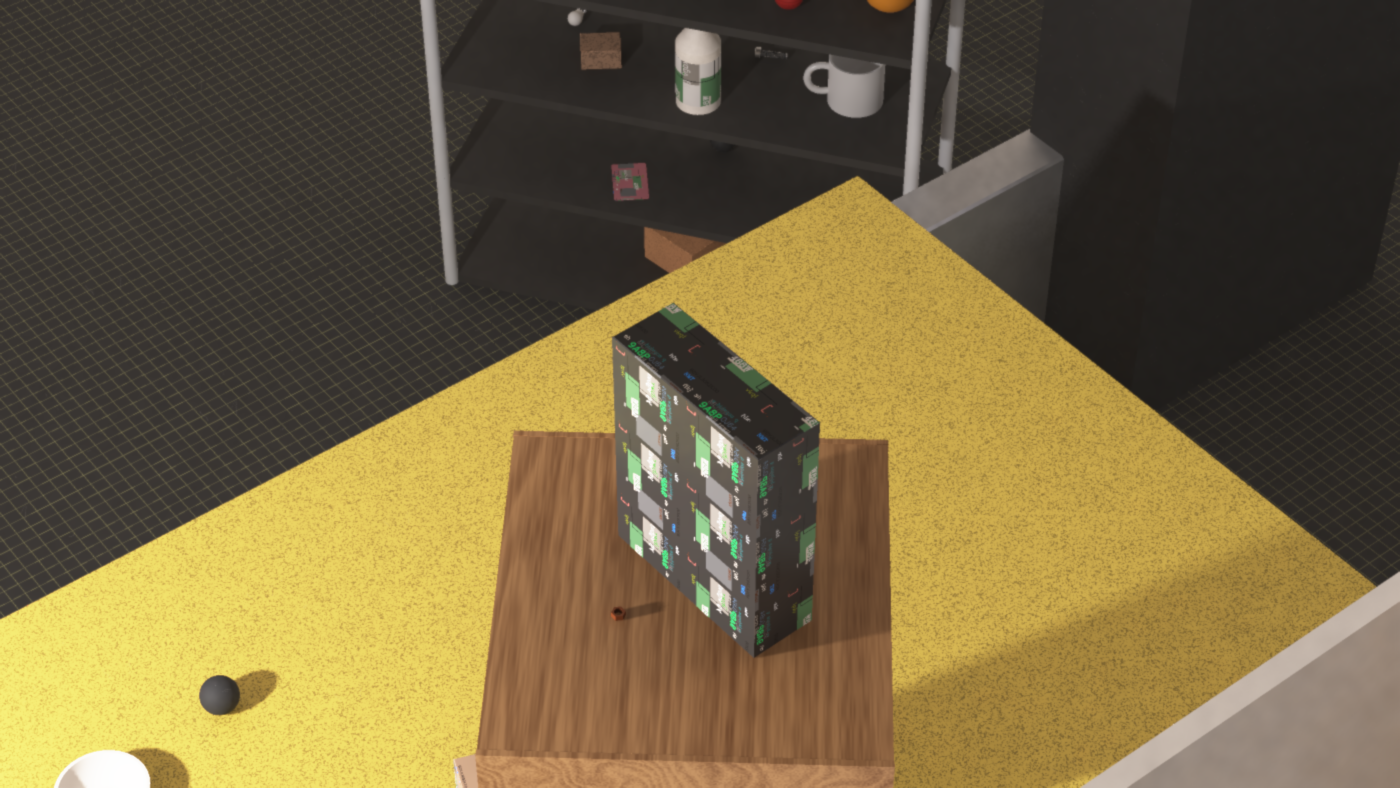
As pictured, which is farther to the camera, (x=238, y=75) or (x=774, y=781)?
(x=238, y=75)

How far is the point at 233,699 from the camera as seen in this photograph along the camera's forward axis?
2.662 metres

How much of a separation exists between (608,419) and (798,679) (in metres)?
0.996

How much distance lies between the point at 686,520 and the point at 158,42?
307.5 centimetres

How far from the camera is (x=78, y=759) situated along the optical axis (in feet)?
8.544

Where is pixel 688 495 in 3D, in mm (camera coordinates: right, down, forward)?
(-8, 74, 1983)

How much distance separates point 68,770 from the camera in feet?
8.519

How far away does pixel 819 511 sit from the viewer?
2.129 m

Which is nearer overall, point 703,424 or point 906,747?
point 703,424

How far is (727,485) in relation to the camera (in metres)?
1.927

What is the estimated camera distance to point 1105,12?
3.739 meters

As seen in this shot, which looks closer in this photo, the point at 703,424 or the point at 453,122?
the point at 703,424

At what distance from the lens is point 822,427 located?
9.723 ft

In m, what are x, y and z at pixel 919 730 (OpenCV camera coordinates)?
(0.215, 0.329, 2.667)

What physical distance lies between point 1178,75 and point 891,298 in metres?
0.774

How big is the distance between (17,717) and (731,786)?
3.250 feet

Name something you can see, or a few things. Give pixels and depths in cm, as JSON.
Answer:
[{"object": "ball", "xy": [219, 695], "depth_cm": 265.5}]

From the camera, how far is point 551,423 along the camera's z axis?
2968 millimetres
